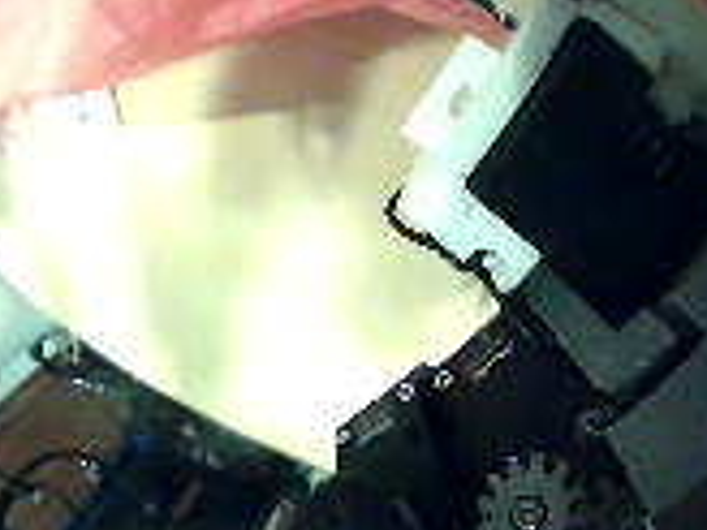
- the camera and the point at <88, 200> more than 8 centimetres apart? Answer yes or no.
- yes
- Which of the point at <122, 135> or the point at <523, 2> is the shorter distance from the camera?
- the point at <523, 2>
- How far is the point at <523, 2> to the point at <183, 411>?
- 44.2 centimetres
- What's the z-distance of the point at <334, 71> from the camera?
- 10.3 centimetres
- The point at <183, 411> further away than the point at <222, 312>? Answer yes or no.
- yes
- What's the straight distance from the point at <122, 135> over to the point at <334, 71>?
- 11.0 centimetres
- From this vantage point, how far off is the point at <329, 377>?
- 18.2 centimetres
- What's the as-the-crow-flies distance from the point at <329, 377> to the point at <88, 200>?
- 17.7 centimetres
